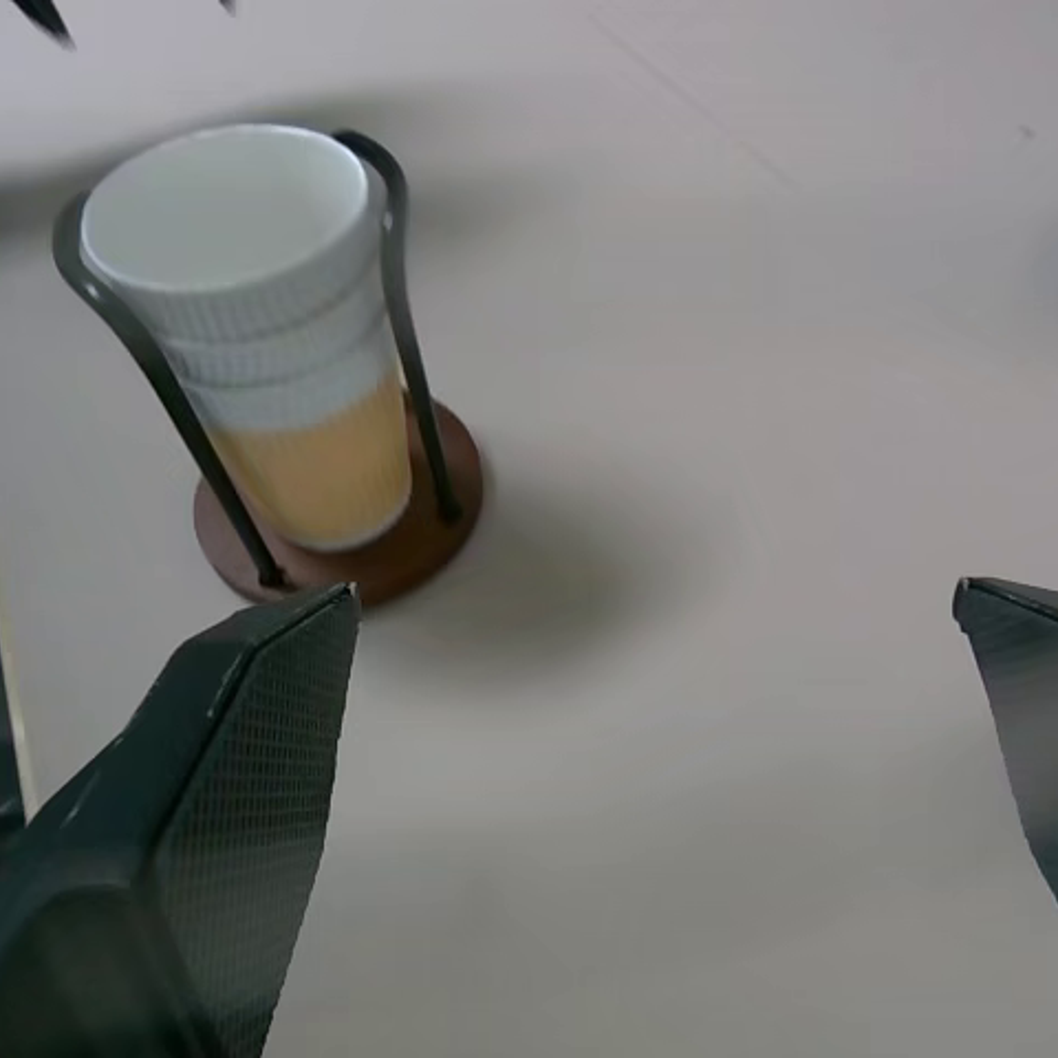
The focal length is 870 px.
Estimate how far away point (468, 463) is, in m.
0.334
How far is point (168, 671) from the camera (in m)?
0.074
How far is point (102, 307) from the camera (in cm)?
20.6
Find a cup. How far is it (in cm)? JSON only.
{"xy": [239, 298], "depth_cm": 20.1}
